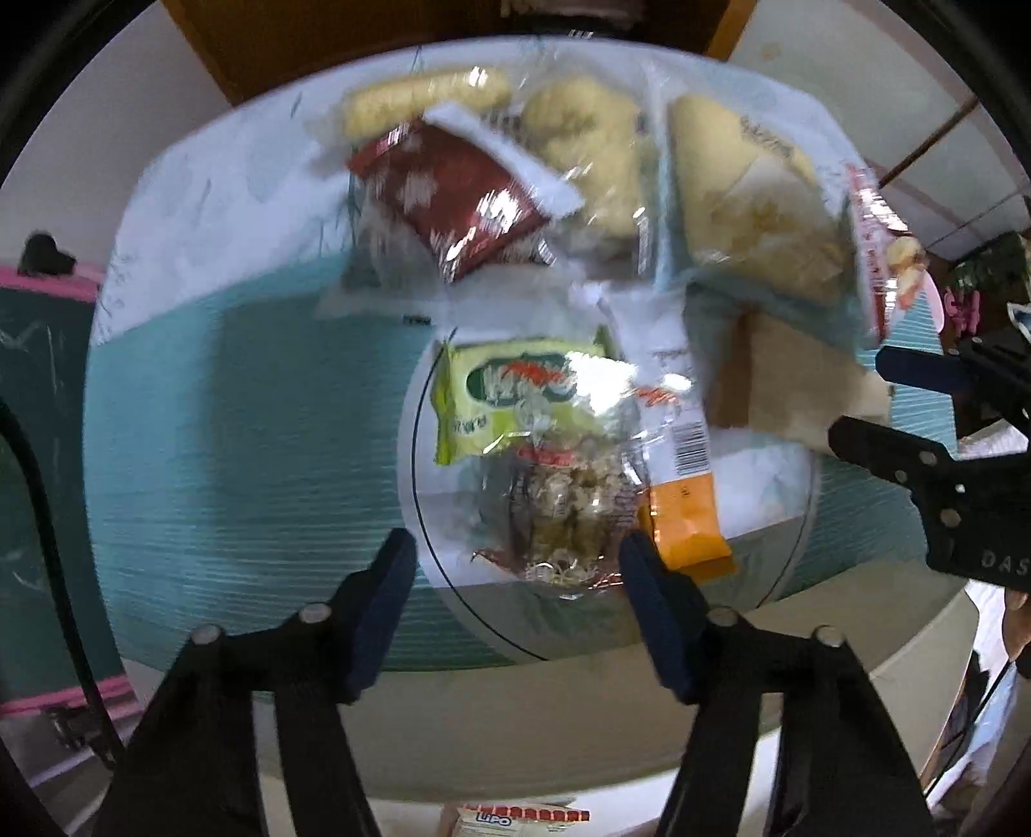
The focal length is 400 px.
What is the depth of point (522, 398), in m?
0.14
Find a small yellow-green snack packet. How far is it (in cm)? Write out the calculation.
Position in the image: (495, 393)
Edge pixels: (432, 404), (573, 397)
Span in pixels = √((573 − 432)² + (404 − 397)²) = 141 px
Real span ≈ 5.0 cm
Depth = focal length × real span / span in pixels = 400 × 5.0 / 141 = 14.2 cm
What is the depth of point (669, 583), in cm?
8.4
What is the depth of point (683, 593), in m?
0.08
